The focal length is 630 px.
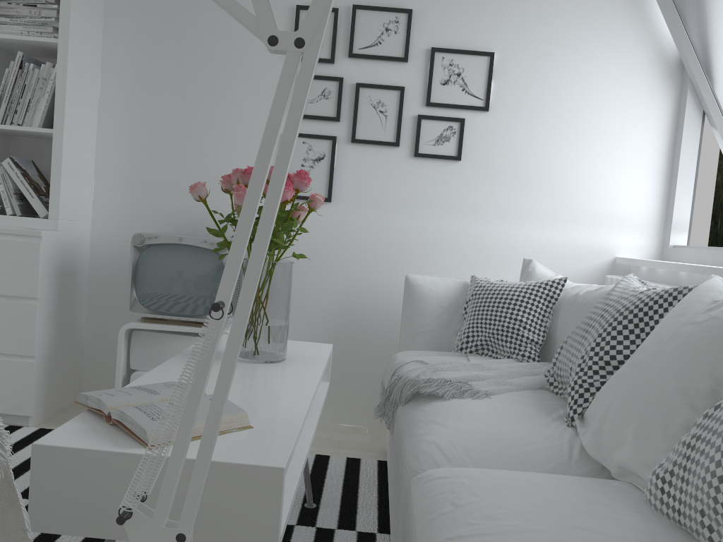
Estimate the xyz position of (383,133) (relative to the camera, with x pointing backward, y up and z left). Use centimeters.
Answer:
(-291, 64, -10)

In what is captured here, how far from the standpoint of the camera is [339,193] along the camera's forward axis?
294 cm

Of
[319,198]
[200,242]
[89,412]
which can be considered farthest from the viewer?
[200,242]

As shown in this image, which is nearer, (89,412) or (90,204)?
(89,412)

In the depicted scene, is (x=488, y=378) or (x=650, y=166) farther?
(x=650, y=166)

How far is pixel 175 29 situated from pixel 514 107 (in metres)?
1.61

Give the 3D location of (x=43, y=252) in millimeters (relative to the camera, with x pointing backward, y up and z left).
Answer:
(-2573, 77, 1307)

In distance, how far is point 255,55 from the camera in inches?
115

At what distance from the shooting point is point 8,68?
9.50 ft

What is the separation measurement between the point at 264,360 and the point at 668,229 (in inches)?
79.6

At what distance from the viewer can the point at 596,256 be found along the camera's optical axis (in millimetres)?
2929

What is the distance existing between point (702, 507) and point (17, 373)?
2515mm

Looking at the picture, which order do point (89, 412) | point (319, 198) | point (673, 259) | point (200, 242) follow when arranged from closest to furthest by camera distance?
point (89, 412)
point (319, 198)
point (200, 242)
point (673, 259)

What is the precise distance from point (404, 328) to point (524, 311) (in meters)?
0.56

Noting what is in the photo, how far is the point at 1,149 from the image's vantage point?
9.51 feet

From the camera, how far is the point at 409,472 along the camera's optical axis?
1.55 metres

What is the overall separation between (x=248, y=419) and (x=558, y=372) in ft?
3.75

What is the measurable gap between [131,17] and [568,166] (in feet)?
7.05

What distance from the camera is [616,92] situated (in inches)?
113

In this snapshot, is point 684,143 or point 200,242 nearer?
point 200,242

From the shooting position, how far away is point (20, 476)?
2.14 metres

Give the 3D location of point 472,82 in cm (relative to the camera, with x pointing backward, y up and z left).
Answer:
(-288, 87, -51)

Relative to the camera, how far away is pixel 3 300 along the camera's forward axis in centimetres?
257
